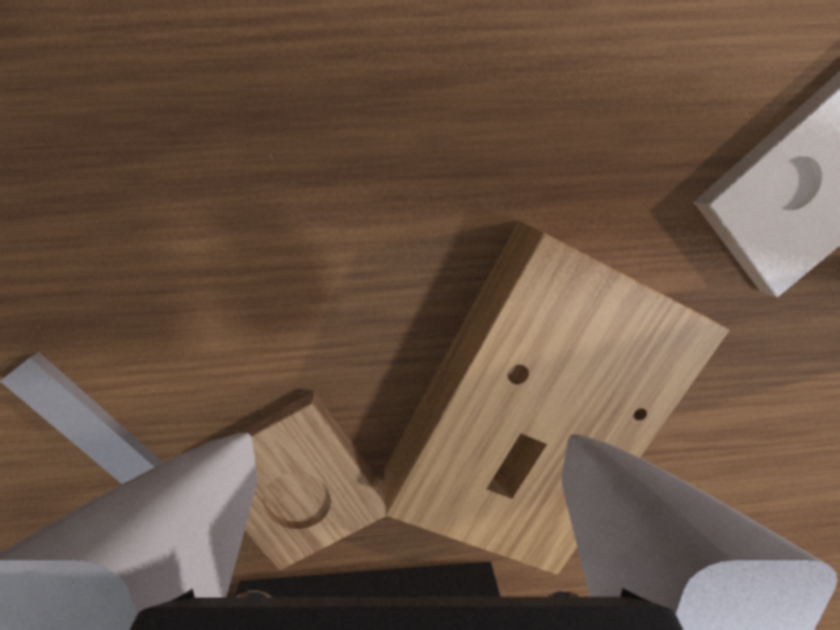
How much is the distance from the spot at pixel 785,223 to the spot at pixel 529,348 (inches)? 4.3
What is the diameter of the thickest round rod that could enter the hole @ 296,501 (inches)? 1.1
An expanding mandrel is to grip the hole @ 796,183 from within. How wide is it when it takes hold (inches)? 0.8
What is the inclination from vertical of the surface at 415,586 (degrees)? 0
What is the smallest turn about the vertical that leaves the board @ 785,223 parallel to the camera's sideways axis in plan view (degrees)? 44
